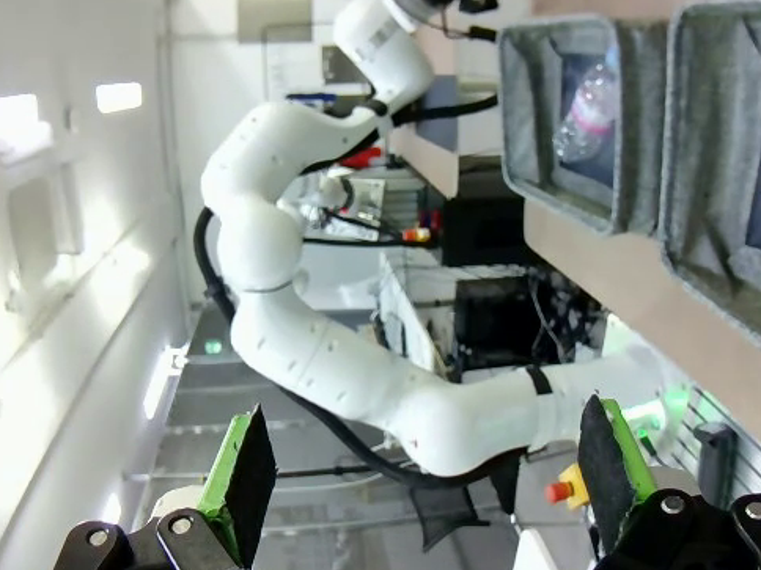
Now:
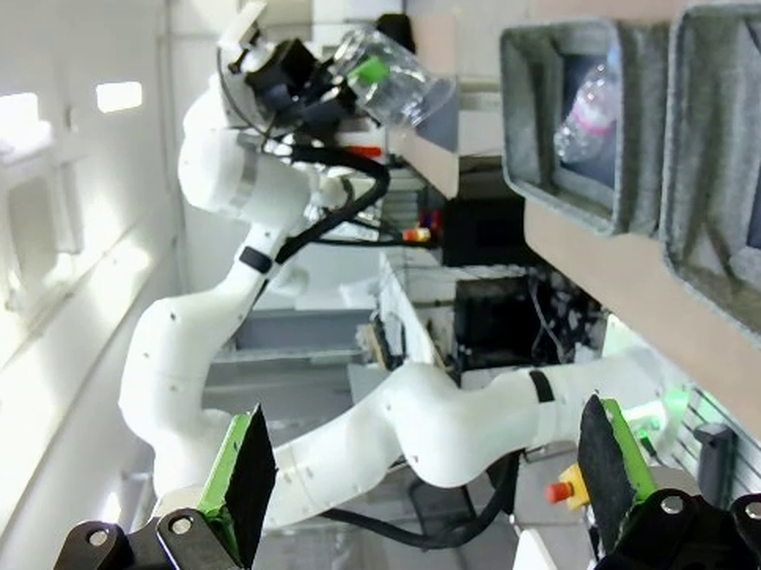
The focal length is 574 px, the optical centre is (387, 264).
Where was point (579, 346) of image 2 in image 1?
[579, 345]
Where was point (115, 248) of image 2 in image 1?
[115, 249]
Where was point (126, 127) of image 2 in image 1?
[126, 128]
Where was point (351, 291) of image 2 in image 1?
[351, 291]
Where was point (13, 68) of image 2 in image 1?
[12, 69]
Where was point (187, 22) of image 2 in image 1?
[187, 23]
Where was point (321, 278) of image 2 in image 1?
[321, 278]
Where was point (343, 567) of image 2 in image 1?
[344, 567]
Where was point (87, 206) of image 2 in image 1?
[87, 207]
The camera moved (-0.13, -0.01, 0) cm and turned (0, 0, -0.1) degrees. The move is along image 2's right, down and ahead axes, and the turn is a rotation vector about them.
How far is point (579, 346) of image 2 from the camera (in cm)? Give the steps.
In image 1: (579, 345)
Lens distortion: too large to triangulate
Depth ≈ 262.8 cm
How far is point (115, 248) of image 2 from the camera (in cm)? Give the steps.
In image 1: (115, 249)
Lens distortion: too large to triangulate
Depth ≈ 368.3 cm
